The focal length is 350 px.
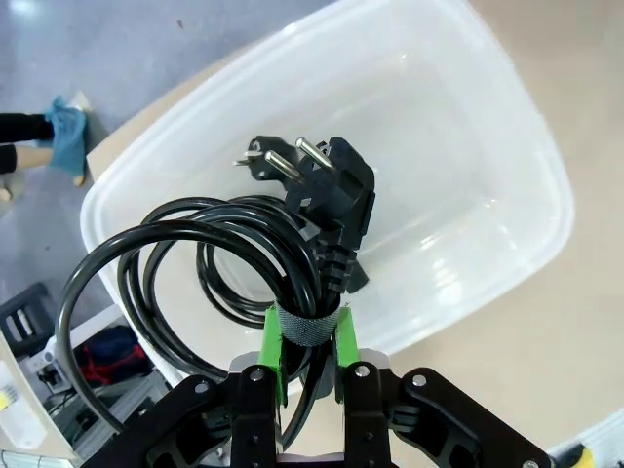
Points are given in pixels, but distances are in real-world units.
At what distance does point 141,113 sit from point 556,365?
54.9 centimetres

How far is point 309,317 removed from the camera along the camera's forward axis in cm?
13.2

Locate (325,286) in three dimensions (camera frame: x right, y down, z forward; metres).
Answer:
(0.005, 0.017, 0.133)

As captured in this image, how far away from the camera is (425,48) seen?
0.246 metres

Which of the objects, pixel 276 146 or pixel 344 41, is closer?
pixel 344 41

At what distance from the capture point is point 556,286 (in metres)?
0.308

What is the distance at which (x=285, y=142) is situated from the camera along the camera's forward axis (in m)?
0.280

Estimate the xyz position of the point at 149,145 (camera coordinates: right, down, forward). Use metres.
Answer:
(-0.115, -0.068, 0.229)

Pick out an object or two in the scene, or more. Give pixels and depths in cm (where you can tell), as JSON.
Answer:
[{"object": "coil", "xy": [176, 253]}, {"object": "bin", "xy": [487, 146], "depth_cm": 26.0}]

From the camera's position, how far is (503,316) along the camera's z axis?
32.4cm

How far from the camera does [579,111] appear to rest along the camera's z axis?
0.268m

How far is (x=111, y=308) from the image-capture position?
1.318 m

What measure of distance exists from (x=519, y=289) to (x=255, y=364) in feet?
1.011

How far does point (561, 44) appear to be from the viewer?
10.06 inches

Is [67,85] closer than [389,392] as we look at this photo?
No

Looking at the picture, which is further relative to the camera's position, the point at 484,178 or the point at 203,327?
the point at 203,327

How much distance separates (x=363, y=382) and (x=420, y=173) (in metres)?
0.239

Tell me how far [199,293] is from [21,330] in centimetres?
198.3
